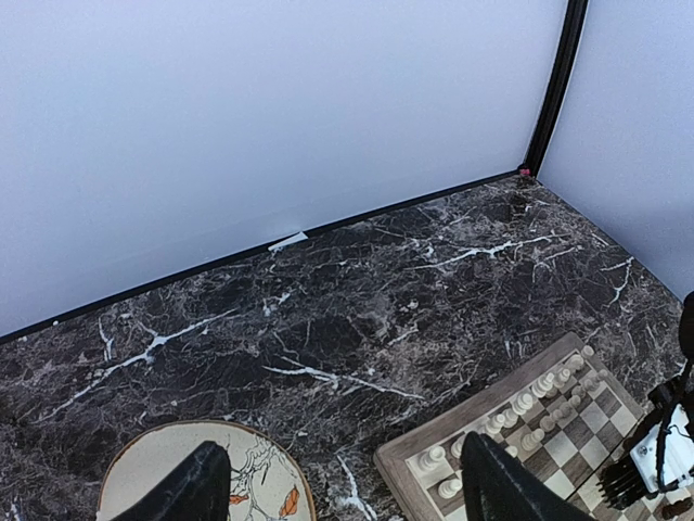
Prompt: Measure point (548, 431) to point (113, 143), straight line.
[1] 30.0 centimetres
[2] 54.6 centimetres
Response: 2

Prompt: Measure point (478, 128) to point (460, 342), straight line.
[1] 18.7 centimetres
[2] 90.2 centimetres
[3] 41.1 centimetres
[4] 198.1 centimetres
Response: 3

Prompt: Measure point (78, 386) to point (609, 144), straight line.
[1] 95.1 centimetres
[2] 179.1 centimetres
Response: 1

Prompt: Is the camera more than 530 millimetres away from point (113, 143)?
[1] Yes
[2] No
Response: 2

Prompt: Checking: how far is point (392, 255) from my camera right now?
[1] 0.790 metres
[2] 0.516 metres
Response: 2

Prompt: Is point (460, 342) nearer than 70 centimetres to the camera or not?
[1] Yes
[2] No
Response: 1

